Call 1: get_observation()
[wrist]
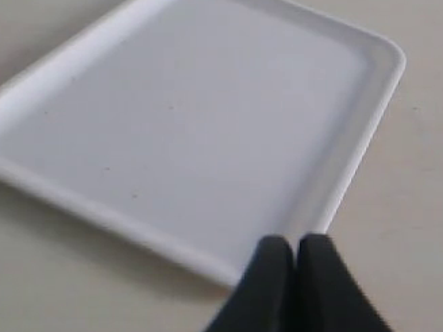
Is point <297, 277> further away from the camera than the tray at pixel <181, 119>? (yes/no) No.
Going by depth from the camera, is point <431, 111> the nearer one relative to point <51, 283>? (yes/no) No.
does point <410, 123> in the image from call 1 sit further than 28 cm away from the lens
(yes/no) Yes.
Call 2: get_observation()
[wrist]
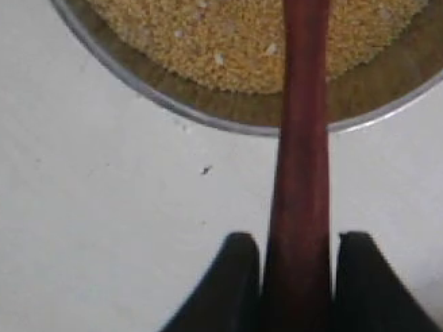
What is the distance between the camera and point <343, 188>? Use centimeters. Approx. 26.2 cm.
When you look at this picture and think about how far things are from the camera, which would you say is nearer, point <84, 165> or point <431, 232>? Point <84, 165>.
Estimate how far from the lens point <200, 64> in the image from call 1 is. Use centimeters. Approx. 43.9 cm.
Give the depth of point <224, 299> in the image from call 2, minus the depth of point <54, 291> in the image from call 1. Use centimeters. -21.0 cm.
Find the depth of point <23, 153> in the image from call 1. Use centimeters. Approx. 35.9 cm.
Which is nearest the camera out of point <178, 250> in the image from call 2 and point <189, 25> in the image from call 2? Point <189, 25> in the image from call 2.
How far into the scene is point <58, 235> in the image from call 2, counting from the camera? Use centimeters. Approx. 24.7 cm.
